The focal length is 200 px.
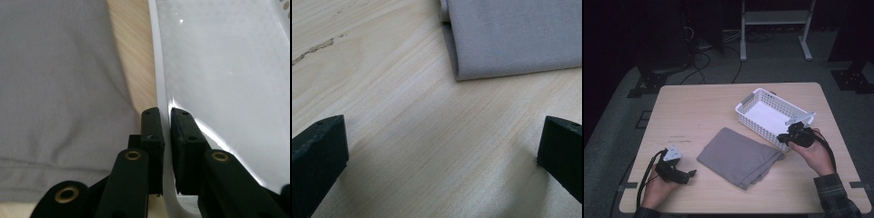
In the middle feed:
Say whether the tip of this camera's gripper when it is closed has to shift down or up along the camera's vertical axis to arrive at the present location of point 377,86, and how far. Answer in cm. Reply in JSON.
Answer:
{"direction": "up", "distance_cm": 2.2}

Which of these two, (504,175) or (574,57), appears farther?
(574,57)

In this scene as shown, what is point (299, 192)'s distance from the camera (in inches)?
2.14

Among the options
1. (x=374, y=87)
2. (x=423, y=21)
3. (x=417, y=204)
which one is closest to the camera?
(x=417, y=204)

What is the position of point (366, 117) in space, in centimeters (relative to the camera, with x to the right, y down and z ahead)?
(-4.0, 0.5, 10.9)

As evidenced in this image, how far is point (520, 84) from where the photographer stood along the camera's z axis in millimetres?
125

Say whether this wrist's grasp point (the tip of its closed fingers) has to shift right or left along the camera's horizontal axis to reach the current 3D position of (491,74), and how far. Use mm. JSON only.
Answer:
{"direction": "right", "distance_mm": 29}

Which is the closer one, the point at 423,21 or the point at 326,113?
the point at 326,113

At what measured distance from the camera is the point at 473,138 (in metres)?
0.108

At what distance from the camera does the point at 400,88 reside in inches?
4.67

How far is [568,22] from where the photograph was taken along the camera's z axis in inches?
4.94

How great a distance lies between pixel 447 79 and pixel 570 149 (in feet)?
0.239

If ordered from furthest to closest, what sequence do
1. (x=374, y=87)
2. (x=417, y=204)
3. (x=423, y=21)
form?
(x=423, y=21) > (x=374, y=87) > (x=417, y=204)

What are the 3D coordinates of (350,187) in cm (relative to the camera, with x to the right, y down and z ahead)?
(-4.2, 3.8, 9.4)

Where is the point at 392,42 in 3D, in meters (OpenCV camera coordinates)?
(-0.030, -0.046, 0.134)

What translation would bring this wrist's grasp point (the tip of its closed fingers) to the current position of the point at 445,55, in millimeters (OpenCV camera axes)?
(3, -43, 17)

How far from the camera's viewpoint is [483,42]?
11.9cm

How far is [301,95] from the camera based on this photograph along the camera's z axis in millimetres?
113

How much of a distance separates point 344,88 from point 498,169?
9.9 cm

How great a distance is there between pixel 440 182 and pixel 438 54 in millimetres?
80

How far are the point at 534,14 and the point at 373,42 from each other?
0.105 meters

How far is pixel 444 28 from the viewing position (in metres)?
0.141

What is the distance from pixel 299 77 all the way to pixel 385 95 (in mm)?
57

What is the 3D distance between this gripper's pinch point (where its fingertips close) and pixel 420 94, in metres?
0.021

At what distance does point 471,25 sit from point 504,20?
21mm

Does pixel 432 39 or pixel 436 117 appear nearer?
pixel 436 117

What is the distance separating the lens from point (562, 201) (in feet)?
0.320
